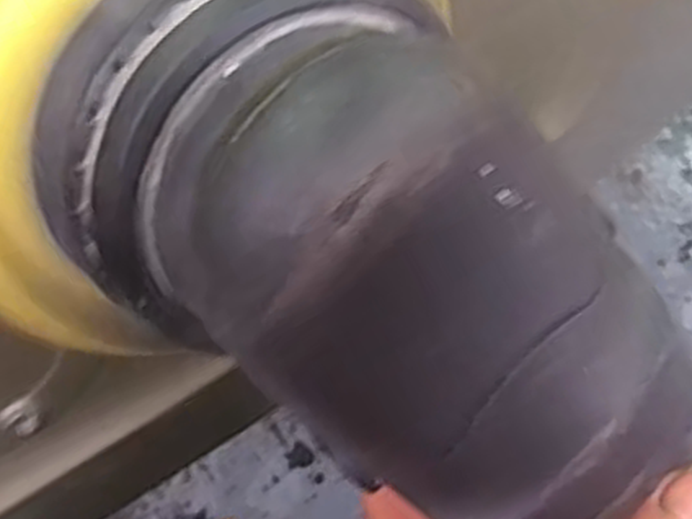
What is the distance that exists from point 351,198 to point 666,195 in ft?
5.635

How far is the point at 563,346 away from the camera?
197mm

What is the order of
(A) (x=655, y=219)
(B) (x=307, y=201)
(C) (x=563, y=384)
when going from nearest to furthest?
(B) (x=307, y=201), (C) (x=563, y=384), (A) (x=655, y=219)

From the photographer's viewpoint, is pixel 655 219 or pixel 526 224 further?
pixel 655 219

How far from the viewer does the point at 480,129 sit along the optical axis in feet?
0.534

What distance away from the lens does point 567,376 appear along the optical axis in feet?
0.649

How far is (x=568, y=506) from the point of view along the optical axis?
0.215 m

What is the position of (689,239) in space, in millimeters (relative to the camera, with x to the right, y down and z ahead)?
(620, -36, 1730)

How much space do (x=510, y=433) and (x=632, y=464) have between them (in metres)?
0.040

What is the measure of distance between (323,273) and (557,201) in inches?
2.18

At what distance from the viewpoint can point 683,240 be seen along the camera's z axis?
5.674ft

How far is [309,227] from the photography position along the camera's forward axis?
0.151 meters

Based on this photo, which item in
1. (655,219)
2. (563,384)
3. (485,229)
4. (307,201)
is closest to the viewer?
(307,201)

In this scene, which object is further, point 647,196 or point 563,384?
point 647,196

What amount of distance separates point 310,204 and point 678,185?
173.1 centimetres

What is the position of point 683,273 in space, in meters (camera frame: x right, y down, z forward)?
(0.600, 0.025, 1.712)

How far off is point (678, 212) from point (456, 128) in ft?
5.564

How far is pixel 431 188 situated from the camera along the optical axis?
0.518ft

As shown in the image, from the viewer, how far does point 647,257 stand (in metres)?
1.736

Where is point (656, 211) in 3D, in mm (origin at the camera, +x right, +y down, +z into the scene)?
(567, -87, 1751)

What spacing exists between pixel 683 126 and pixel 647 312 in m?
1.726

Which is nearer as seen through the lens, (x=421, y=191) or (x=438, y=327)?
(x=421, y=191)

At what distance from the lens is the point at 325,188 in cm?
15.0
